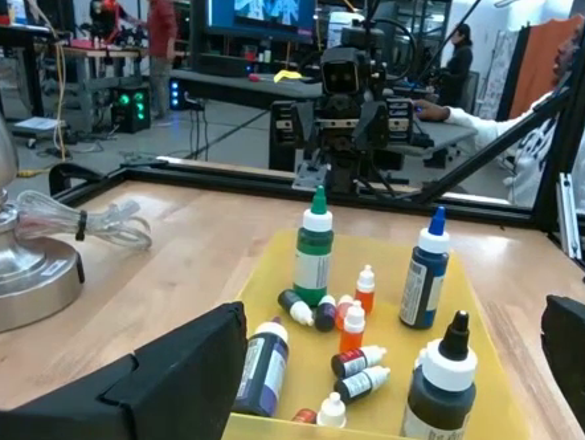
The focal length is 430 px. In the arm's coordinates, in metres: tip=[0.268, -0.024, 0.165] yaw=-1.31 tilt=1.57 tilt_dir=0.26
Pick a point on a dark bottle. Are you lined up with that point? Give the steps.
Dark bottle: pixel (261, 367)
Going straight down, the gripper lands: below the picture
Offset right in the picture ≈ -0.054 m
Offset up in the picture ≈ 0.140 m
Picture right, in the arm's axes = (cos(yaw), sin(yaw)) = (cos(-1.31), sin(-1.31)) = (0.258, -0.966)
Picture up, in the arm's axes = (-sin(yaw), cos(yaw)) = (0.966, 0.258)
Move = offset right · picture right + offset up · picture up = -0.054 · (0.258, -0.966) + 0.140 · (0.966, 0.258) = (0.121, 0.088) m
Goal = tip + move = (0.268, -0.024) + (0.121, 0.088) = (0.389, 0.064) m
Distance to move = √(0.121² + 0.088²) = 0.150 m
Lined up (within 0.02 m)? 0.150 ≥ 0.02, so no
